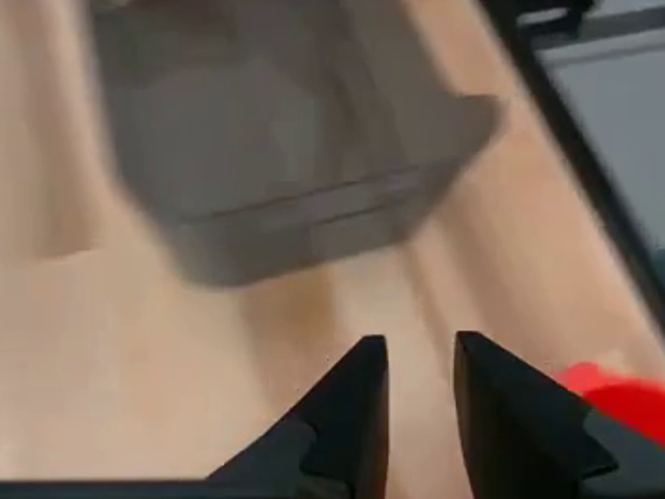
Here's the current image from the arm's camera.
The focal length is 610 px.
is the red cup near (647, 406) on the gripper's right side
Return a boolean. True
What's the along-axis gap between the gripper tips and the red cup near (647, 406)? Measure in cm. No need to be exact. 9 cm.
